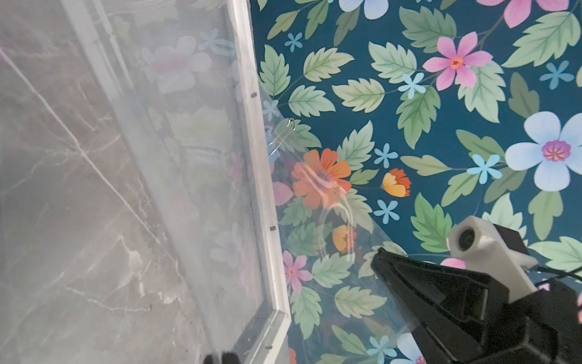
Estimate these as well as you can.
1. Which is the more distant of the point at column 195, row 361 and the point at column 306, row 136?
the point at column 306, row 136
2. How far from the camera would you say the point at column 409, row 15 is in mm?
477 mm
3. distance camera the point at column 530, row 294
Measure in mm.
244 mm
4. how far away is the point at column 530, row 10 from the camera in this shot
Measure in mm.
451 mm
5. What's the spatial distance between the point at column 283, row 76 and the point at column 195, row 361 in mm?
414 mm
6. I want to know how far the point at column 409, row 15 is from the point at column 366, row 170. Measure in mm.
204 mm
